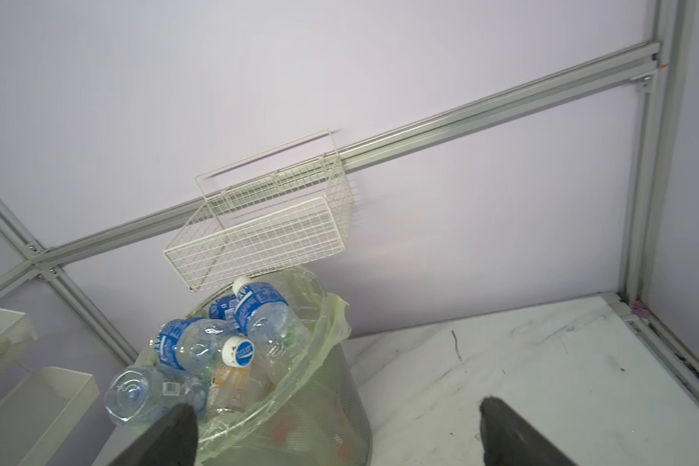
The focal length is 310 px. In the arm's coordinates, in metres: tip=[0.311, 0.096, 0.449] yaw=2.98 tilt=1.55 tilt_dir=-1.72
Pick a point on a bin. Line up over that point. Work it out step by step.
Bin: at (291, 452)
Going straight down, the gripper lands: below the image
Offset right in the image ≈ -0.135 m
Offset up in the image ≈ 0.137 m
Image right, in the arm's axes = (cos(yaw), sin(yaw)) = (cos(2.98), sin(2.98)) = (-0.987, 0.161)
Image up, in the arm's axes = (-sin(yaw), cos(yaw)) = (-0.161, -0.987)
Move = offset right × image right + offset up × image up = -0.135 × (-0.987, 0.161) + 0.137 × (-0.161, -0.987) = (0.111, -0.157) m
Goal = tip + move = (0.311, 0.096) + (0.111, -0.157) = (0.422, -0.061) m
Length of the move = √(0.111² + (-0.157)²) = 0.192 m
Lined up before the move (within 0.02 m)? 0.192 ≥ 0.02, so no
